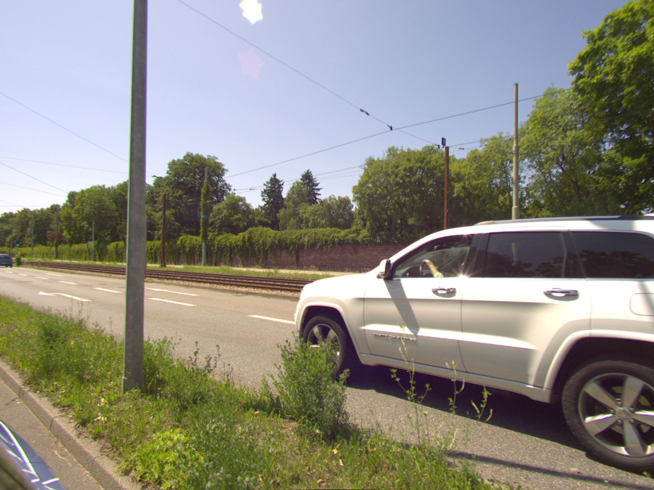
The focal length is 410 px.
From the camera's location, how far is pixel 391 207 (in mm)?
26958

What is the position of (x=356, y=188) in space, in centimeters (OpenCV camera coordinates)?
(218, -403, 2962)

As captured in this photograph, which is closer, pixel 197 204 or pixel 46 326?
pixel 46 326

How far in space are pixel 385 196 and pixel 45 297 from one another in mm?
17957

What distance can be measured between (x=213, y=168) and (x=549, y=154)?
42.2 metres

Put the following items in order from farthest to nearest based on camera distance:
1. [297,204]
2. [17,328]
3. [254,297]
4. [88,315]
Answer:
[297,204], [254,297], [88,315], [17,328]

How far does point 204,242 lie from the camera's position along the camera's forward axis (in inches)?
1725

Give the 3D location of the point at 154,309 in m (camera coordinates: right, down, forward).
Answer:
(-4.89, 1.78, 11.76)

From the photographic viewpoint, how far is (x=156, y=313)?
11.0 m

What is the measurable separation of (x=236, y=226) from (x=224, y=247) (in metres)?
5.77

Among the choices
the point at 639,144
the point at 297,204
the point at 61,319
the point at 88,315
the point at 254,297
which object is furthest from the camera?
the point at 297,204

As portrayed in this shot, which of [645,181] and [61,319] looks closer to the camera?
[61,319]

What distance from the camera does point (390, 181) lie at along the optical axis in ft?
82.9

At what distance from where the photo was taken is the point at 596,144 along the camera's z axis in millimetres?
19958

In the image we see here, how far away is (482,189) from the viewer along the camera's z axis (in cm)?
2263

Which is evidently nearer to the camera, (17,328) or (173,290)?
(17,328)

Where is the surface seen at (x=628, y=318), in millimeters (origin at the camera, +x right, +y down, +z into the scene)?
(2059, 489, 2723)

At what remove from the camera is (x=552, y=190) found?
20.2m

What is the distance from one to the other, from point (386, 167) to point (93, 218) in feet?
200

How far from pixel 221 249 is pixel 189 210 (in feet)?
43.0

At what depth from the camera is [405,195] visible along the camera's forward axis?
996 inches

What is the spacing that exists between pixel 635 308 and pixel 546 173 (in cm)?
2277

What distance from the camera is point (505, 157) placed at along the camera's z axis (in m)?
22.6
